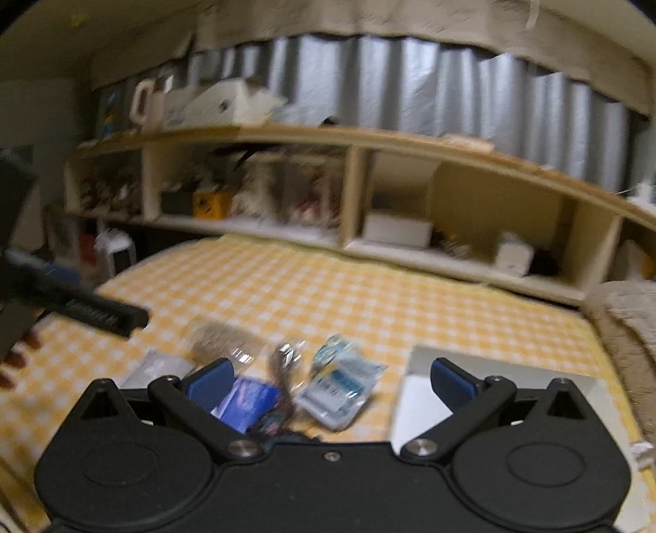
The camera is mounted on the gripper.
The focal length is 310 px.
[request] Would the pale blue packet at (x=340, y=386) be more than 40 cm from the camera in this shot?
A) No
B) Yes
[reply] A) No
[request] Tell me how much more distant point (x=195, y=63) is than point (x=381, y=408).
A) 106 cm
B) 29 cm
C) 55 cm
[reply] C) 55 cm
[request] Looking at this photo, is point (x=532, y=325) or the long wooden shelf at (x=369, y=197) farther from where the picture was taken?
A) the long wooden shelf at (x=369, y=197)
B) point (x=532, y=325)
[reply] A) the long wooden shelf at (x=369, y=197)
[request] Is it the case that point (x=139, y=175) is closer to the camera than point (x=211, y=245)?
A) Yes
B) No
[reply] B) No
